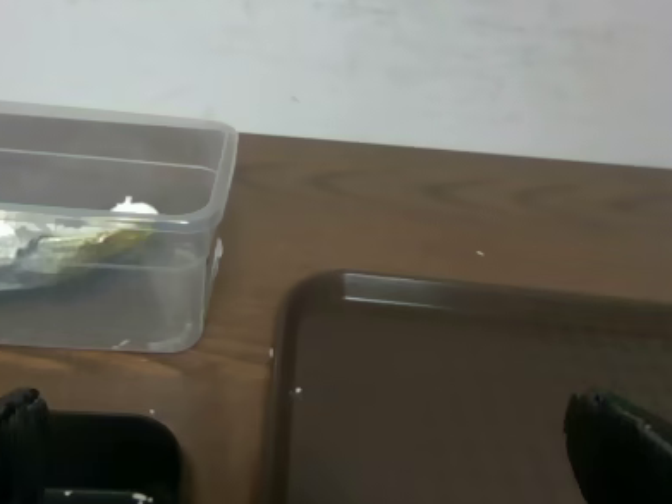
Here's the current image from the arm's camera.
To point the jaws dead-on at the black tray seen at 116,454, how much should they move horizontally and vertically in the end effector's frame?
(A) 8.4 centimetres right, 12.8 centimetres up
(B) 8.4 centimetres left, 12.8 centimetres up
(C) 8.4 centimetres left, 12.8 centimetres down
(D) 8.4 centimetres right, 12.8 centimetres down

(C) 8.4 centimetres left, 12.8 centimetres down

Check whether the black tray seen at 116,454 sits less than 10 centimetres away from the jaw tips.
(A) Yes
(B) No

(B) No

